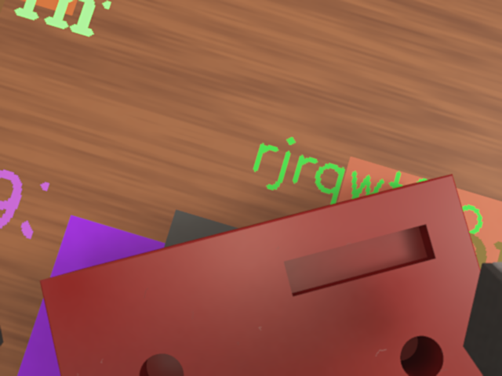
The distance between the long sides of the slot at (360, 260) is 10 millimeters.
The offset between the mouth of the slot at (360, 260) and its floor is 6 millimeters.
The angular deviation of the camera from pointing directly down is 5 degrees.
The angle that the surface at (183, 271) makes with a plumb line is 90 degrees.
